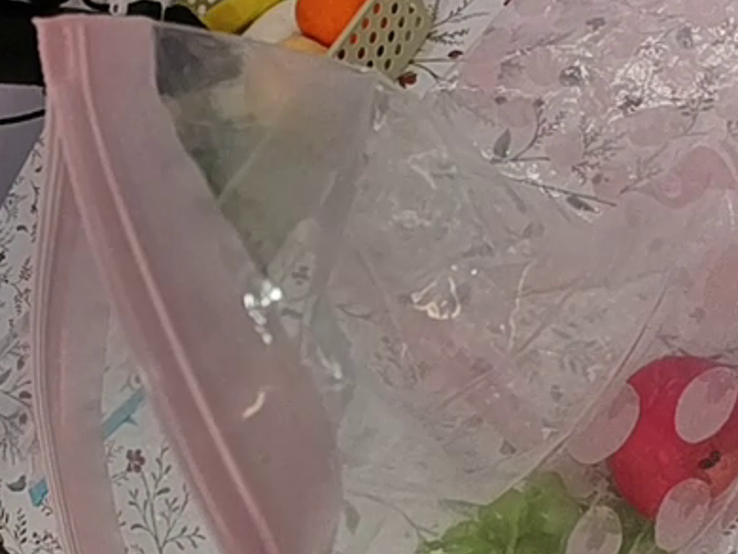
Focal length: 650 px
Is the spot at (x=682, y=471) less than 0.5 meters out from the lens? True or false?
true
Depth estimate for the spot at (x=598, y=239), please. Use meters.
0.374
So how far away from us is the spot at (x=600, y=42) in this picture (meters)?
0.422
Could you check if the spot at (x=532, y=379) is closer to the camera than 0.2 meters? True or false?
false
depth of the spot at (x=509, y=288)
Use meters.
0.390
